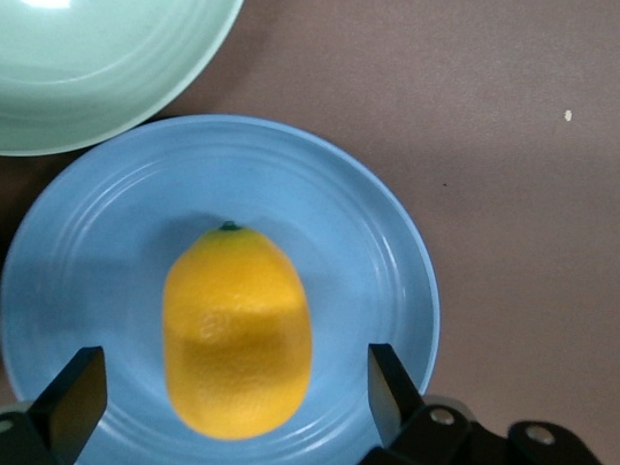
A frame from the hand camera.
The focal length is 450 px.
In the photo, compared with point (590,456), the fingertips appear higher.
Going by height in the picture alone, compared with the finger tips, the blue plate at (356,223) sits higher.
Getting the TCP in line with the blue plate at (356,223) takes 2.1 inches right and 1.6 inches up.
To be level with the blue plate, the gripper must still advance 1.8 inches.
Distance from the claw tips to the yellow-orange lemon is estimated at 0.3 inches.
